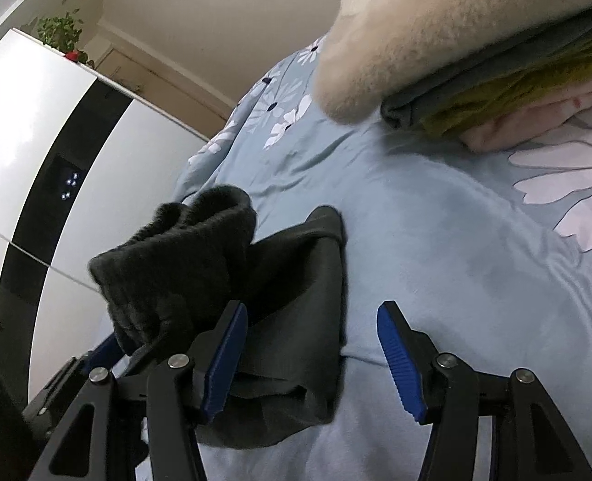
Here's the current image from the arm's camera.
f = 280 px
Operator: the surface at [390, 184] vs the surface at [203, 98], which is further away
Reply in plain English.
Robot: Depth comparison of the surface at [390, 184] and the surface at [203, 98]: the farther is the surface at [203, 98].
Operator: depth of the surface at [349, 295]
Reply in plain English.
Robot: The estimated depth of the surface at [349, 295] from the camera is 0.19 metres.
Operator: Can you tell how much farther the camera is from the surface at [302, 20] than from the surface at [447, 53]? Reply in plain English.
Robot: The depth of the surface at [302, 20] exceeds that of the surface at [447, 53] by 1.43 metres.
Operator: Which has more distance from the camera: the surface at [236, 74] or the surface at [199, 17]? Reply in plain English.
Robot: When the surface at [199, 17] and the surface at [236, 74] are compared by camera distance, the farther is the surface at [236, 74].
Operator: Straight-line distance, the surface at [236, 74] to the surface at [203, 98]? Reply in plain English.
Robot: The 3D distance between the surface at [236, 74] and the surface at [203, 98] comes to 0.61 metres.
Operator: How far is the surface at [302, 20] to the surface at [447, 53]? Reply in plain English.
Robot: Straight-line distance, the surface at [302, 20] to the surface at [447, 53]: 2.03 metres.
